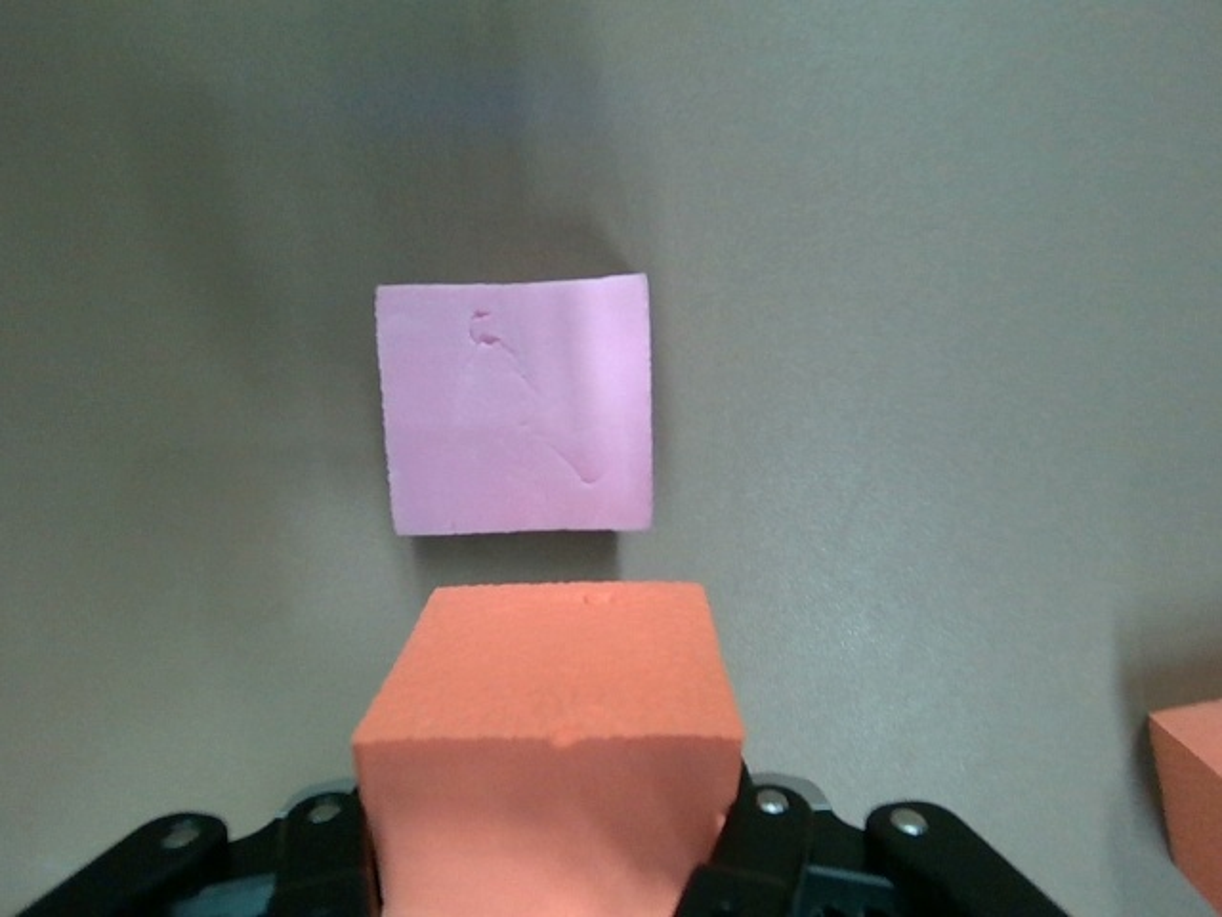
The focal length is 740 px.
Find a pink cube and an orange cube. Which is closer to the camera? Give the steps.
Pink cube: pixel (518, 405), depth ≈ 17.6 cm
Orange cube: pixel (548, 747), depth ≈ 11.2 cm
Compare the depths: 11.2 < 17.6
Closer to the camera: orange cube
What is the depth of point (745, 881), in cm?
8.9
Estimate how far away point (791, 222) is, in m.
0.219
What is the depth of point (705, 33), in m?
0.211
